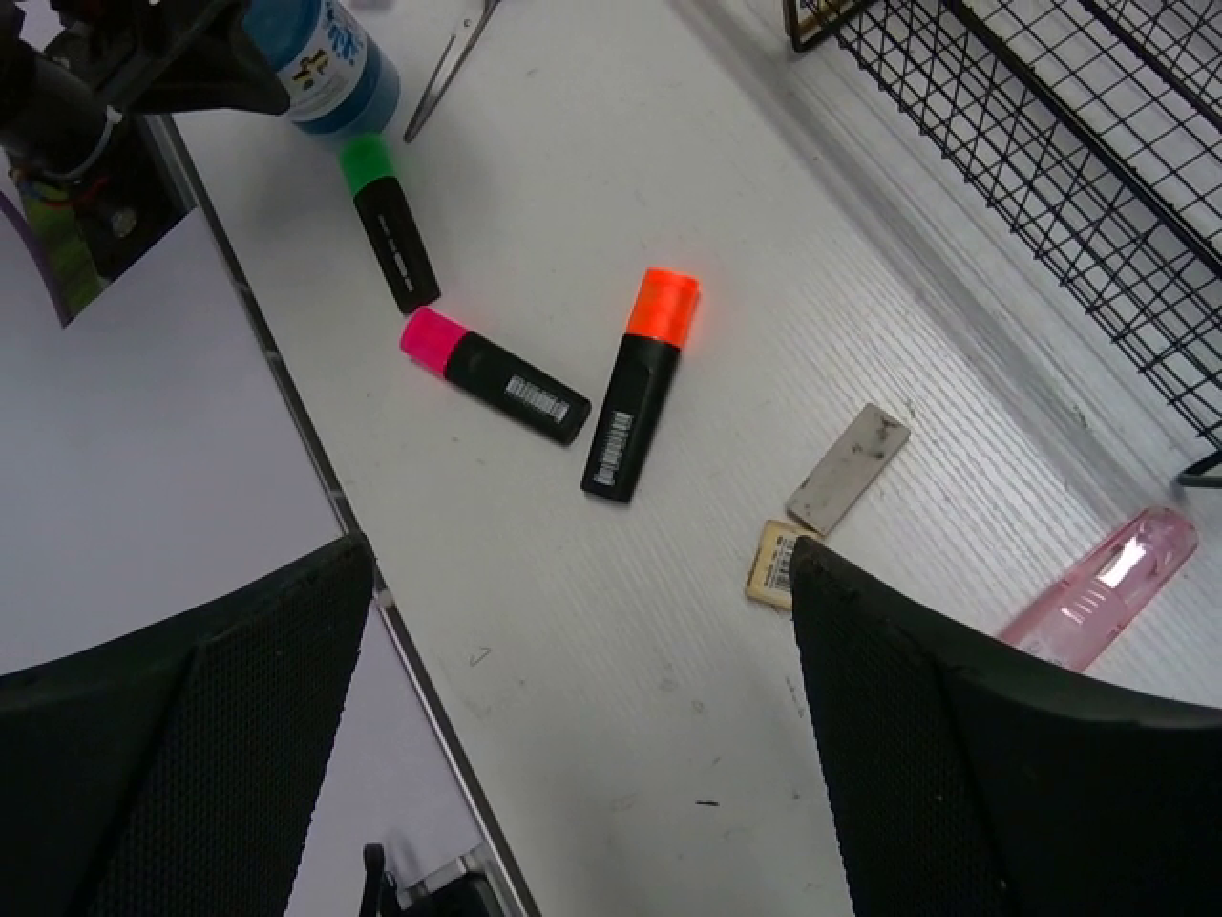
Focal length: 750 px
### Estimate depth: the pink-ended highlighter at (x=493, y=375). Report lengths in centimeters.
Roughly 35.5 cm from the viewpoint.

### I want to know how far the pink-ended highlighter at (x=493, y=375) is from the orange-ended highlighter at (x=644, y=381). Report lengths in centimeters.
About 7.5 cm, straight-line.

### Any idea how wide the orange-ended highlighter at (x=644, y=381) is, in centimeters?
About 2.6 cm across.

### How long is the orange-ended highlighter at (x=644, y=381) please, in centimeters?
I'd put the orange-ended highlighter at (x=644, y=381) at 10.6 cm.

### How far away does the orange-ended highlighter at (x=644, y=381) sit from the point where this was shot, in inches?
About 13.0 in from the camera.

